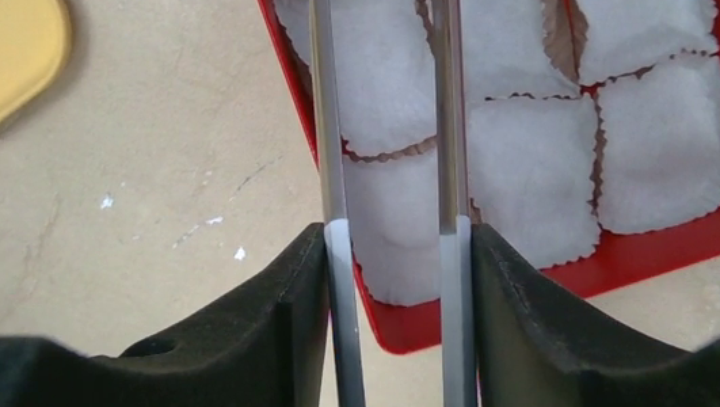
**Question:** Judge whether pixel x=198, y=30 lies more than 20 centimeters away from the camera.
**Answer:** yes

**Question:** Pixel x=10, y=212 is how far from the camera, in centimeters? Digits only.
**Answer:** 31.0

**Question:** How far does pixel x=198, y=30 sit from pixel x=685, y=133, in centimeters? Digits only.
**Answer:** 24.5

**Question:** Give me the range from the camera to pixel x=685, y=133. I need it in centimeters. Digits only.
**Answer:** 28.0

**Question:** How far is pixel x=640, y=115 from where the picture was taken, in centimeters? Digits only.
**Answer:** 27.7

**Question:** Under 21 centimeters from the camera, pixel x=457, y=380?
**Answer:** yes

